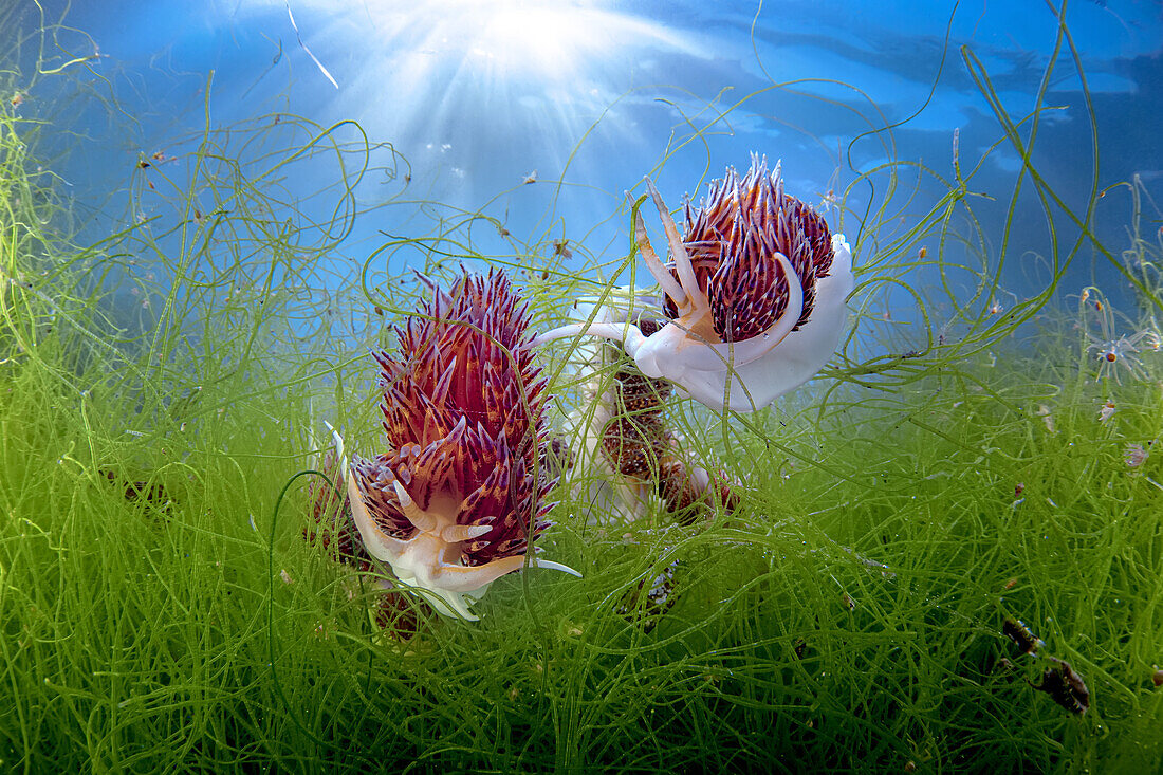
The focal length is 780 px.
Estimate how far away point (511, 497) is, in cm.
7.4
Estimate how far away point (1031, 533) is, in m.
0.10
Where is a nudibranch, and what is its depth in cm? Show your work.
Pixel: (458, 449)
Edges: (444, 613), (476, 278)
Size in the image = sqrt((476 - 444)**2 + (613 - 278)**2) = 337 px
Physical size ~ 3.2 cm
Depth = focal length * physical size / size in the image = 780 * 3.2 / 337 = 7.4 cm
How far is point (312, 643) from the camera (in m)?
0.09
